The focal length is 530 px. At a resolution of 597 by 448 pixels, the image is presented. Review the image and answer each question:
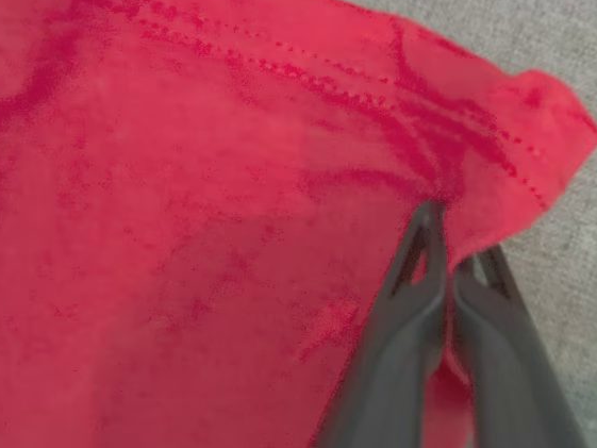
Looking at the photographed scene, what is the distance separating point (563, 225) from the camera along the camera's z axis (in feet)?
0.366

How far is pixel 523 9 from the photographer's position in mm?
121

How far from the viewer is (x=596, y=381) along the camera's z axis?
0.109 m

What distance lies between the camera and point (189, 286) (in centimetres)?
11.6

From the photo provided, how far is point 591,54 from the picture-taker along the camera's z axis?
11.7 cm

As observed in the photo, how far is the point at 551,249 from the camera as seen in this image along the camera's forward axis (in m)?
0.111

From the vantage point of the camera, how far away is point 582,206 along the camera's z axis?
11.1 centimetres
